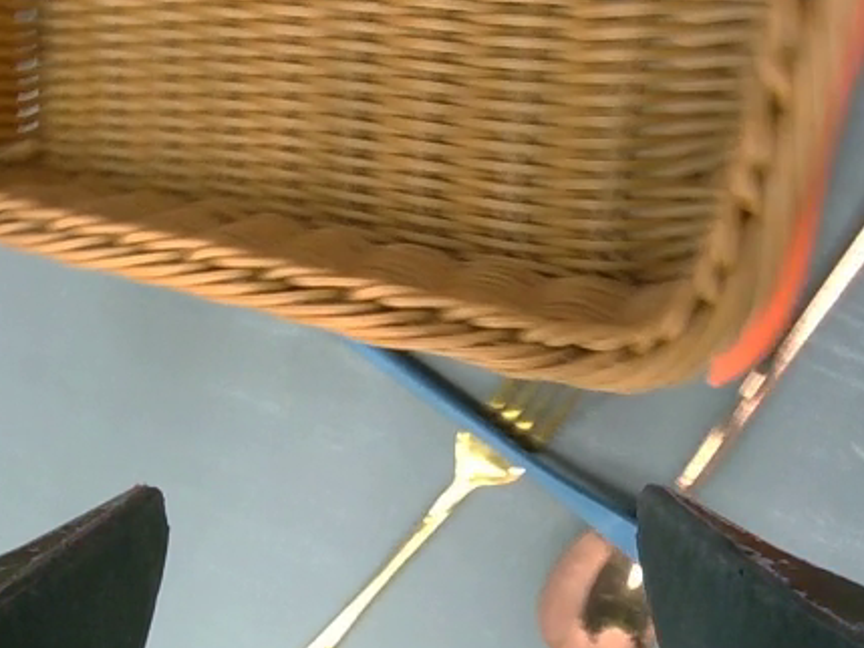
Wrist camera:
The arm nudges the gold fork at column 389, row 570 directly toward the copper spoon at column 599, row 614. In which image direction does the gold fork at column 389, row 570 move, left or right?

right

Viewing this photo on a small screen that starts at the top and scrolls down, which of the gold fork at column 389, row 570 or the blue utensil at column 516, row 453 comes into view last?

the gold fork

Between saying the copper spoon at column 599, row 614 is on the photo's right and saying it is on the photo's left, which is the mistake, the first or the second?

the second

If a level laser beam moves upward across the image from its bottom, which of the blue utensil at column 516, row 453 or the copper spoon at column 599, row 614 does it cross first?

the copper spoon

